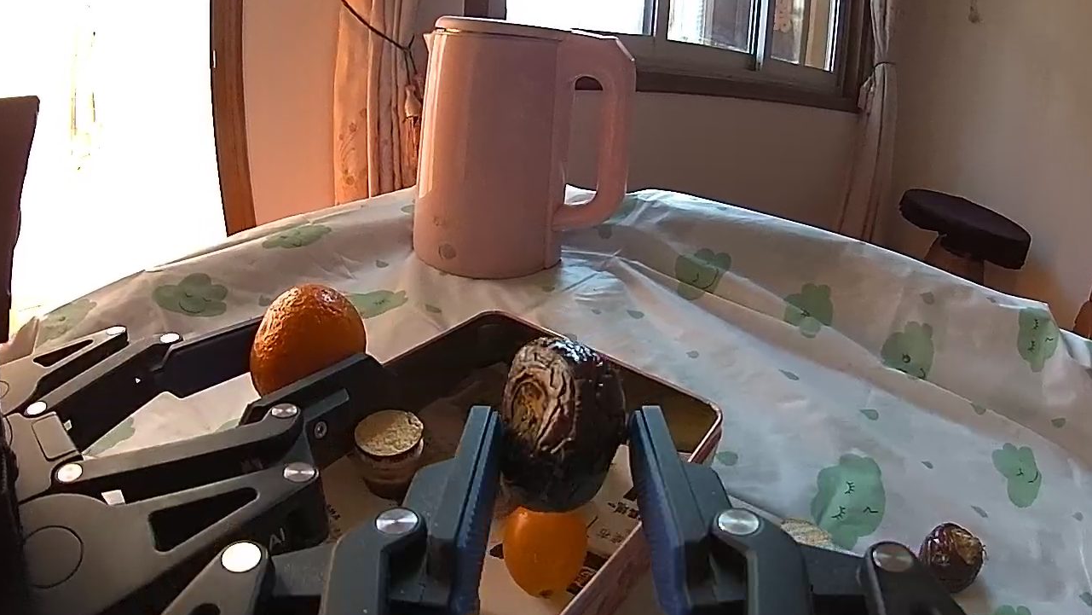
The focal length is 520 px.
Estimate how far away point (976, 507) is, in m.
0.210
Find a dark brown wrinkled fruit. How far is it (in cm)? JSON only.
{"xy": [562, 409], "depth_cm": 10.7}
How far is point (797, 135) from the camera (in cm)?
181.4
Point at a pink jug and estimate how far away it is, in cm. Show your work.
Location: (491, 212)
Opposite edges: (420, 144), (627, 158)
Size in pixels = √((627 − 420)² + (158 − 144)²) = 207 px
Real size ≈ 17.6 cm
Depth = focal length × real size / size in pixels = 520 × 17.6 / 207 = 44.2 cm
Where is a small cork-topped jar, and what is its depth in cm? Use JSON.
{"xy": [386, 436], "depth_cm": 22.2}
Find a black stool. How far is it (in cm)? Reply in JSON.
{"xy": [973, 235], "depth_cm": 147.3}
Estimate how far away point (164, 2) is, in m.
0.698
